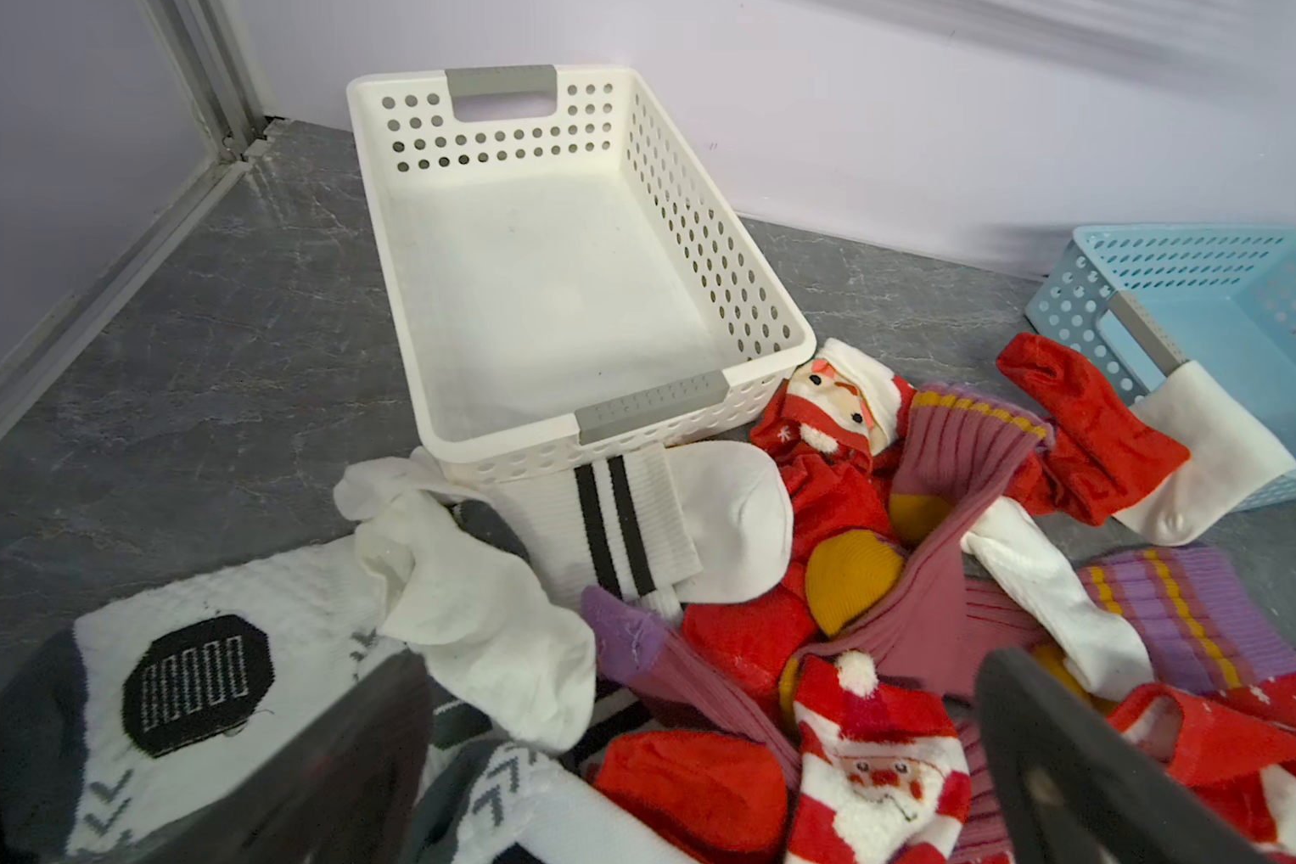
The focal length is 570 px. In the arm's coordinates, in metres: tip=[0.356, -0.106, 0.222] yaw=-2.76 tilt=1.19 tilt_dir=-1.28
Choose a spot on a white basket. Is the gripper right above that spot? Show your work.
White basket: pixel (601, 324)
Spot straight below the gripper: (602, 797)
Offset right in the picture: about -0.021 m
Offset up in the picture: about 0.261 m
Picture right, in the arm's axes = (cos(yaw), sin(yaw)) = (cos(-2.76), sin(-2.76)) = (-0.928, -0.372)
Picture up, in the arm's axes = (-sin(yaw), cos(yaw)) = (0.372, -0.928)
Move = offset right * picture right + offset up * picture up = -0.021 * (-0.928, -0.372) + 0.261 * (0.372, -0.928) = (0.117, -0.234) m
Target = tip + move = (0.356, -0.106) + (0.117, -0.234) = (0.473, -0.340) m
Distance to move = sqrt(0.117^2 + (-0.234)^2) = 0.262 m
Lined up (within 0.02 m)? 0.262 >= 0.02, so no
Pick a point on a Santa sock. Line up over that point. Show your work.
Santa sock: pixel (883, 799)
Spot straight below the gripper: (602, 797)
Offset right in the picture: about 0.113 m
Offset up in the picture: about 0.002 m
Picture right, in the arm's axes = (cos(yaw), sin(yaw)) = (cos(-2.76), sin(-2.76)) = (-0.928, -0.372)
Picture up, in the arm's axes = (-sin(yaw), cos(yaw)) = (0.372, -0.928)
Move = offset right * picture right + offset up * picture up = 0.113 * (-0.928, -0.372) + 0.002 * (0.372, -0.928) = (-0.104, -0.044) m
Target = tip + move = (0.356, -0.106) + (-0.104, -0.044) = (0.252, -0.150) m
Distance to move = sqrt((-0.104)^2 + (-0.044)^2) = 0.113 m
Lined up to begin with (within 0.02 m)? 0.113 >= 0.02, so no
